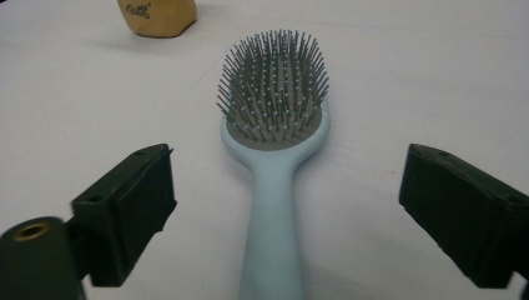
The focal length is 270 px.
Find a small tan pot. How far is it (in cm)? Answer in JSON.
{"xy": [156, 18], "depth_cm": 29.2}
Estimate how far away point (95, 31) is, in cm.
35.3
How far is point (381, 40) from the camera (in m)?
0.250
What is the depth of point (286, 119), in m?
0.158
